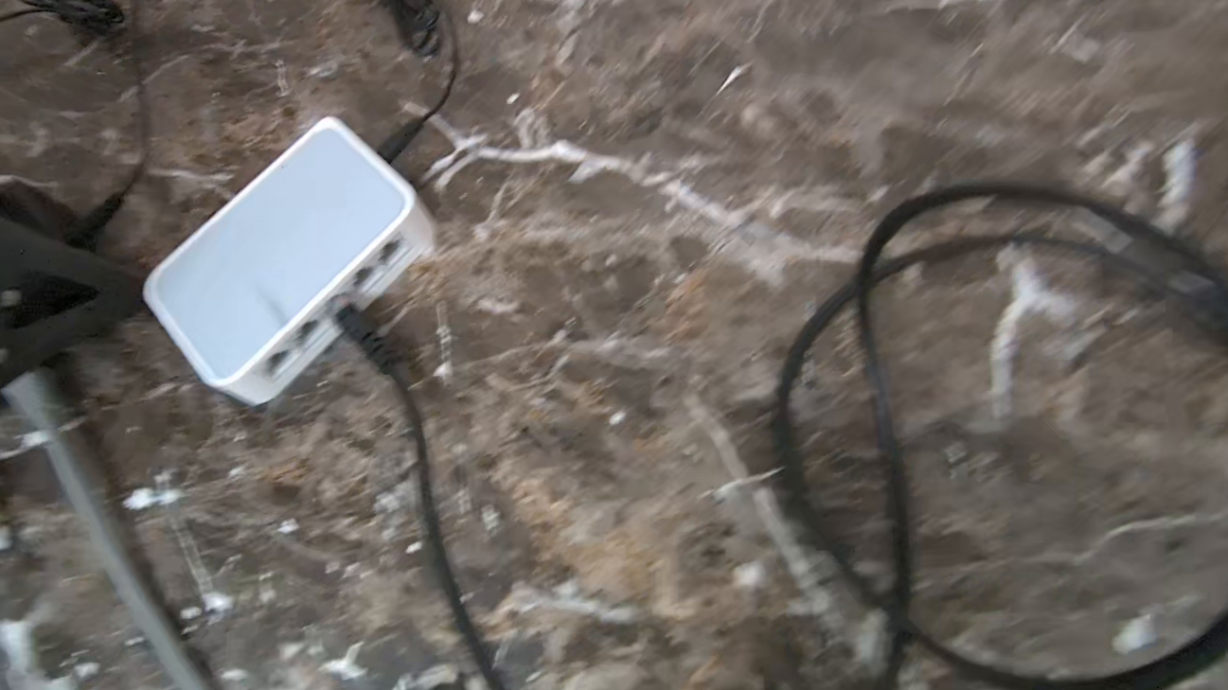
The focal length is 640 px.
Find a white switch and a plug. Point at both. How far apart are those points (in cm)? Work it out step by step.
White switch: pixel (291, 256), depth ≈ 25.7 cm
Plug: pixel (355, 323), depth ≈ 25.0 cm
Difference in the image plane ≈ 3.9 cm
Depth difference = 25.7 − 25.0 = 0.7 cm
Straight-line distance = √(difference in the image plane² + depth difference²) = √(3.9² + 0.7²) = 4.0 cm
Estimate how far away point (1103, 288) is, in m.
0.226
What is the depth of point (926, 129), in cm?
26.0
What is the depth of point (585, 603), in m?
0.215
